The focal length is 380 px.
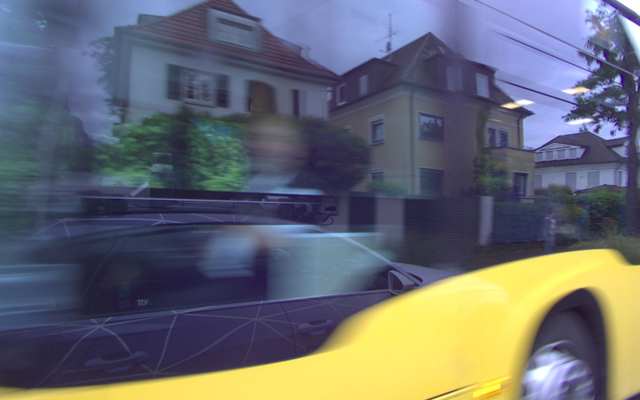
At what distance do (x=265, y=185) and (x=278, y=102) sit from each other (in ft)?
1.21

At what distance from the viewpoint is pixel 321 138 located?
1466 mm

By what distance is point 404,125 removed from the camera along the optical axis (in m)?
1.64

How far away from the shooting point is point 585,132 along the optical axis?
232 inches

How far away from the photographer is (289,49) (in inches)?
53.0

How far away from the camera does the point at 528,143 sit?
5.61m

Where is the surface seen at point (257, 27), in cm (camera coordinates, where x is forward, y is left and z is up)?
(117, 19, 51)

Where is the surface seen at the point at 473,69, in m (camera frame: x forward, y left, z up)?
(1.65, -0.66, 0.54)

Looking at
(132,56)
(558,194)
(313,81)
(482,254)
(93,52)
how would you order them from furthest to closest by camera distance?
(558,194) > (482,254) > (313,81) > (132,56) > (93,52)

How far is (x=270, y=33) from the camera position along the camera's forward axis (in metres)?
1.19

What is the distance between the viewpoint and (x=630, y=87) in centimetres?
247

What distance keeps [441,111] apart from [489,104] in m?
3.50

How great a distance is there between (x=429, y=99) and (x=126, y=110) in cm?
110

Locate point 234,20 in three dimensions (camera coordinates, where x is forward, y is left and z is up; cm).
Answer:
(106, 23, 48)

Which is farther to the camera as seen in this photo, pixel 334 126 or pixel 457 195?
pixel 457 195

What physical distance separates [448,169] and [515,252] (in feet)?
2.87

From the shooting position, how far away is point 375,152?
1.70 meters

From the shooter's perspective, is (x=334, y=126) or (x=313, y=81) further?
(x=334, y=126)

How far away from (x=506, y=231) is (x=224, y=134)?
1914 mm

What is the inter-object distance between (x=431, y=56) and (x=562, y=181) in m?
6.53

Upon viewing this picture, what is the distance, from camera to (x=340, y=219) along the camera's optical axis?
51.1 inches

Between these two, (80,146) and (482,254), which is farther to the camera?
(80,146)

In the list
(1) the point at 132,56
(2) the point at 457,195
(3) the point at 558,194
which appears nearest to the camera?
(1) the point at 132,56
